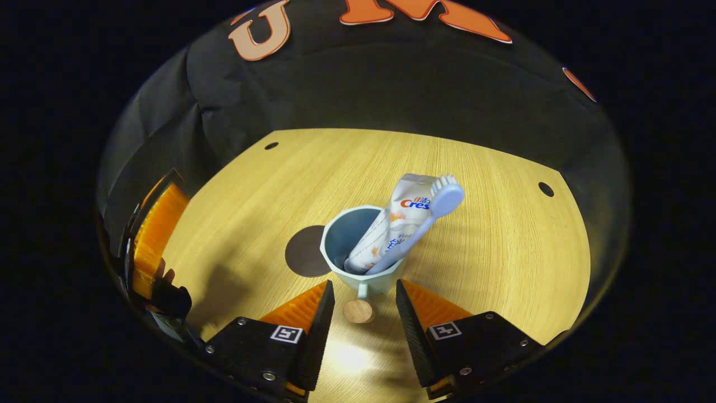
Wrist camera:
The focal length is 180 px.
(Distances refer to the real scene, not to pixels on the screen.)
1. Please estimate how far the point at (x=216, y=253) lies from the point at (x=329, y=139).
44.4 cm
2. How far back from the lens is the point at (x=241, y=167)?
47.0 cm
3. What's the z-distance of the point at (x=259, y=265) from the camera?
23.8 cm
4. Camera distance of the point at (x=319, y=207)?
30.7 cm
5. 70 cm: is the point at (x=329, y=139) farther than that from the camera? Return a boolean.
false
6. Find the distance between the point at (x=258, y=327) and the camera.
6.1 cm
7. Calculate the distance from the point at (x=259, y=265) to the point at (x=241, y=167).
40.2 cm
